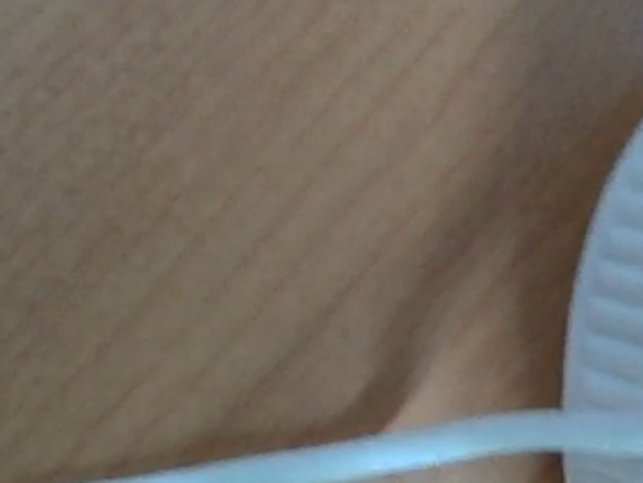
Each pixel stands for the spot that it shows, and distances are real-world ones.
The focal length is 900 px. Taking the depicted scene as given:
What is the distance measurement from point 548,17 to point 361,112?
0.118 feet

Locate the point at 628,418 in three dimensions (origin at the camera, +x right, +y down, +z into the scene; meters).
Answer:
(0.040, 0.023, 0.111)

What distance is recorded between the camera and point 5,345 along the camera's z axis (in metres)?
0.12

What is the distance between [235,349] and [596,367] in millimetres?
51

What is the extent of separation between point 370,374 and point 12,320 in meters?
0.05

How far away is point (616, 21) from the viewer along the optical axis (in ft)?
0.48

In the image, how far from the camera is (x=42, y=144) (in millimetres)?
123

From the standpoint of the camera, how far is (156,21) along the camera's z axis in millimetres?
128

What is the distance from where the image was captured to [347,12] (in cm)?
13.5

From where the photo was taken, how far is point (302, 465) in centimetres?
12.6

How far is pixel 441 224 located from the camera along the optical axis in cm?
13.6

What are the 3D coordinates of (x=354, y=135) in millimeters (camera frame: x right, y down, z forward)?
(5, -15, 134)

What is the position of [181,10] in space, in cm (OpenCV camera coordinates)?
(-1.9, -3.1, 12.9)

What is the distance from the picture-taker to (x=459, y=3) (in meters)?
0.14

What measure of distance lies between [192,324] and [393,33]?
0.05 metres

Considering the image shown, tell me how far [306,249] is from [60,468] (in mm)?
45

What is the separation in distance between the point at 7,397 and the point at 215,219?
0.04 metres

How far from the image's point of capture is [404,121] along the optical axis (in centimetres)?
13.6
